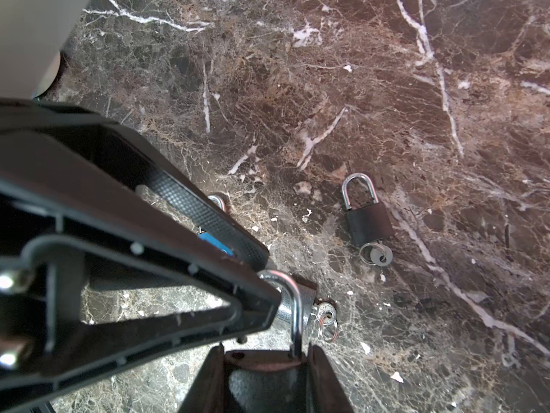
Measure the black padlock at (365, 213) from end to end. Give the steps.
Real size: about 5.9 cm
Edges: (352, 173), (375, 241)
Apparent size = sqrt((375 - 352)^2 + (241 - 173)^2) = 72 px
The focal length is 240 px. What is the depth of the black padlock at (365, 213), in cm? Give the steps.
Depth = focal length * real size / apparent size = 240 * 5.9 / 72 = 19.7 cm
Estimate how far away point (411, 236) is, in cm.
20.1
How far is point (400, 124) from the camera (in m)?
0.22
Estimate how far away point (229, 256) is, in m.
0.07
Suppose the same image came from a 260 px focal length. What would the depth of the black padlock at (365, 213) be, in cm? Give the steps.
Depth = focal length * real size / apparent size = 260 * 5.9 / 72 = 21.3 cm
